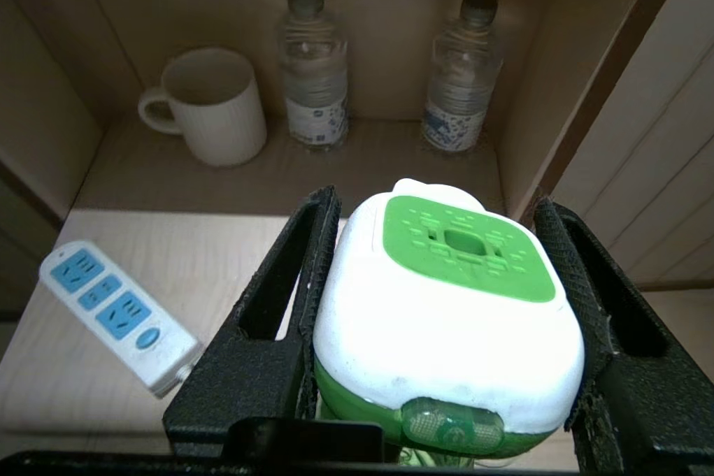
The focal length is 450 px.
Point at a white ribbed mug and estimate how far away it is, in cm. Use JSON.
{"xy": [206, 90], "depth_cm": 47.1}
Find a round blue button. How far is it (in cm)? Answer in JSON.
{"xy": [147, 337], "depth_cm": 38.3}
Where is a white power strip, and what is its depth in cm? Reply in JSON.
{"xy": [116, 309], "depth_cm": 39.8}
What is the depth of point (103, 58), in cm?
46.7
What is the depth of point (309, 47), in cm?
40.7
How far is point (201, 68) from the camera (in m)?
0.457
